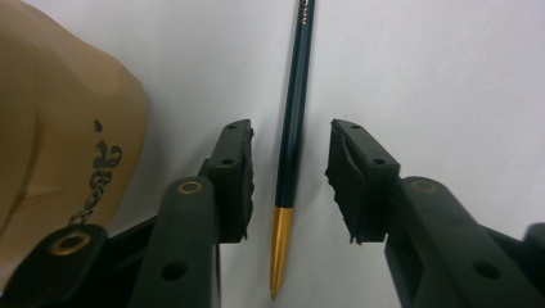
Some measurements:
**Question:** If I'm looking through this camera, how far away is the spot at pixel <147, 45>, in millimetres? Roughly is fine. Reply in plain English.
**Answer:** Roughly 111 mm from the viewpoint.

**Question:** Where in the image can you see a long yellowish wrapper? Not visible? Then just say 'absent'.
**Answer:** absent

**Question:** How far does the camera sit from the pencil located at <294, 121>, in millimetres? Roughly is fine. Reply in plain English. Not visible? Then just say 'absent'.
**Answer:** Its depth is about 112 mm.

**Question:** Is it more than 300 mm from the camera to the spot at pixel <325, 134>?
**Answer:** no

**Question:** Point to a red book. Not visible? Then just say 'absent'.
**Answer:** absent

